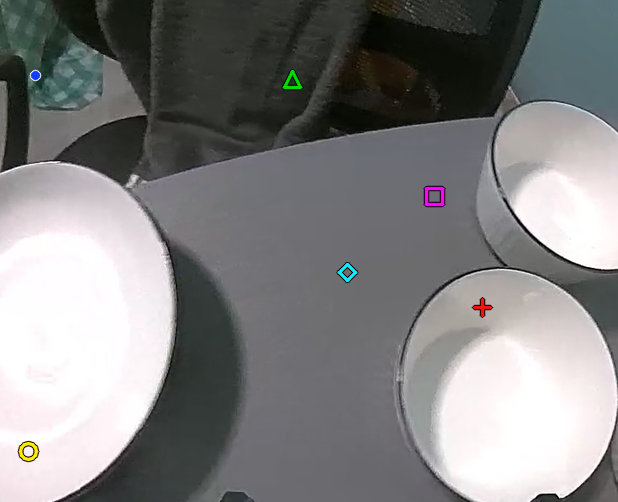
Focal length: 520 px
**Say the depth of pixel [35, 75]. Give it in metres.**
around 1.120 m

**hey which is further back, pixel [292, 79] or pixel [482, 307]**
pixel [292, 79]

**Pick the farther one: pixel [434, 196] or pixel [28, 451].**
pixel [434, 196]

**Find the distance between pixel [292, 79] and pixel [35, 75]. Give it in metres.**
around 1.004 m

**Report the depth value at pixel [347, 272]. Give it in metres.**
around 0.267 m

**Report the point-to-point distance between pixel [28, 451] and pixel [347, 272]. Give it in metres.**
around 0.188 m

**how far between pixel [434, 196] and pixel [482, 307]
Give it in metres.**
around 0.082 m

